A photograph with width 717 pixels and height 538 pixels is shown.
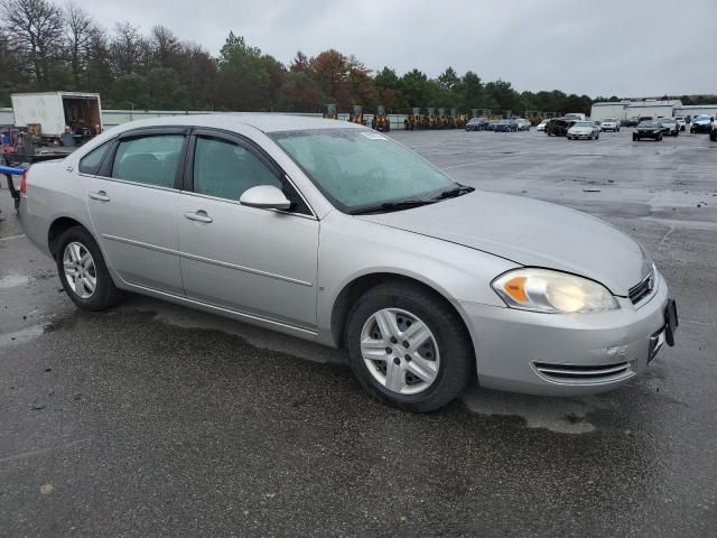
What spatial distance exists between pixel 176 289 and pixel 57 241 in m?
1.45

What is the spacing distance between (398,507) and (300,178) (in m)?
1.92

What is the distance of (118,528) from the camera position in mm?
2334

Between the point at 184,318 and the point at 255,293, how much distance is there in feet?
4.44

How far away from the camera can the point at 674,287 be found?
215 inches

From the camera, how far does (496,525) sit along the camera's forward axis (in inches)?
92.8

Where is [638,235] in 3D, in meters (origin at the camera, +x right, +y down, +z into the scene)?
(3.81, -0.45, 7.97)

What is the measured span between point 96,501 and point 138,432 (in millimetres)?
566

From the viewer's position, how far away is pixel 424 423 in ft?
10.2

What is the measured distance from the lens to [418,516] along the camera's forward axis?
7.92 feet

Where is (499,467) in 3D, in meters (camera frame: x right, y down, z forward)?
(0.66, 0.93, 2.74)

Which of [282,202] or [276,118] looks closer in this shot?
[282,202]

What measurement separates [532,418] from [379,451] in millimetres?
903

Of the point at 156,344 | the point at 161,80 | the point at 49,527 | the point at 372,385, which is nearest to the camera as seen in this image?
the point at 49,527

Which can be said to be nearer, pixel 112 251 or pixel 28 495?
pixel 28 495

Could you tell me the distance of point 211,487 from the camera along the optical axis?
2.60 metres

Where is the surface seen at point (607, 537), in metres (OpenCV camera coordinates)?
(0.97, 1.05, 2.28)

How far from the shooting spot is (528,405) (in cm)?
332

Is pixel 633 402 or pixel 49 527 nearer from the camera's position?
pixel 49 527

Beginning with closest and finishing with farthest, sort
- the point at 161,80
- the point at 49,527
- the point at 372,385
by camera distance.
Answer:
1. the point at 49,527
2. the point at 372,385
3. the point at 161,80

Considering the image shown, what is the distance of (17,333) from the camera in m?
4.45

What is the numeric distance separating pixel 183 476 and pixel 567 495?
1711 mm

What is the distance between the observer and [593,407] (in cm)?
329
